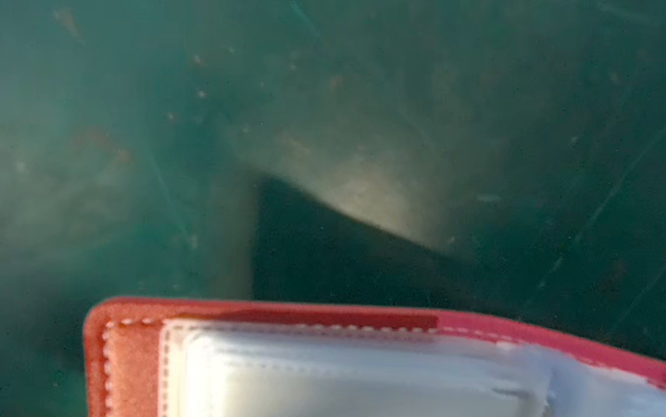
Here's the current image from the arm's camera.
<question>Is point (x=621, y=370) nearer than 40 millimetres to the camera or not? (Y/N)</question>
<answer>N</answer>
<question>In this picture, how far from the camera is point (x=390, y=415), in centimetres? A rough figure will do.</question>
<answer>9 centimetres.</answer>
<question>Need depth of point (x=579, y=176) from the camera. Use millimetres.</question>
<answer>Approximately 87 millimetres.</answer>
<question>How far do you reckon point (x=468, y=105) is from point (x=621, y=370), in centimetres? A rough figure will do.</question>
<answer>Estimated: 5 centimetres.</answer>
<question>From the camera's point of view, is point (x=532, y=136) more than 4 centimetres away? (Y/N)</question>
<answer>Y</answer>
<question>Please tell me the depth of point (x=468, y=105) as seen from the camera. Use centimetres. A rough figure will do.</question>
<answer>Close to 9 centimetres.</answer>
